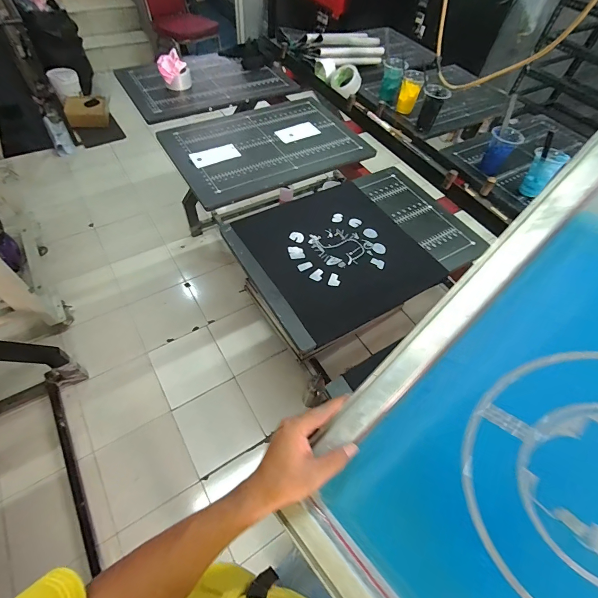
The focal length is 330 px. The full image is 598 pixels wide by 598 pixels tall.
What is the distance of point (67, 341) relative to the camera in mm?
1695

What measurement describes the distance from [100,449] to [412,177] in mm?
1570

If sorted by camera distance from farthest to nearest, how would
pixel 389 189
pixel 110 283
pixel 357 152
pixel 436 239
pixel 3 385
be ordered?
pixel 110 283 → pixel 3 385 → pixel 357 152 → pixel 389 189 → pixel 436 239

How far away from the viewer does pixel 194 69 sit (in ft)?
4.469

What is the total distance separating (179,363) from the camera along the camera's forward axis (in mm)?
1570

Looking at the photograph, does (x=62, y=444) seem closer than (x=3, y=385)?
Yes

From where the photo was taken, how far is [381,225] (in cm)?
90.9

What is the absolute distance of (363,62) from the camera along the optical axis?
4.676ft

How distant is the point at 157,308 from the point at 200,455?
817 mm

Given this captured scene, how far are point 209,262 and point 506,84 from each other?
218.7 centimetres

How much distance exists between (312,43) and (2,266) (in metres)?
1.484

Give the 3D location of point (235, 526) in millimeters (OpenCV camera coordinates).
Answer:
(-65, 231, 338)

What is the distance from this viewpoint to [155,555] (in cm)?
34.0

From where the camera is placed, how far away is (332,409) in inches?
15.09

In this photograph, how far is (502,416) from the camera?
0.360 metres

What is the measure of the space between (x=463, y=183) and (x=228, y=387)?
1.237 m

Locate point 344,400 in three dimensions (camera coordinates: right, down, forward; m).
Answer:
(0.054, 0.121, 0.398)

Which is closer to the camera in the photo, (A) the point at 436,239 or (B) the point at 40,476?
(A) the point at 436,239

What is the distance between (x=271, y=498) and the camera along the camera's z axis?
0.338 m

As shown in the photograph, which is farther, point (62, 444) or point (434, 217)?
point (62, 444)

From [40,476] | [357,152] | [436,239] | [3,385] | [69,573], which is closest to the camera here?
[69,573]

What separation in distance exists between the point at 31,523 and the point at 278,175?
60.47 inches

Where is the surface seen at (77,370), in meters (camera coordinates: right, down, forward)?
(-0.967, 0.314, 1.456)
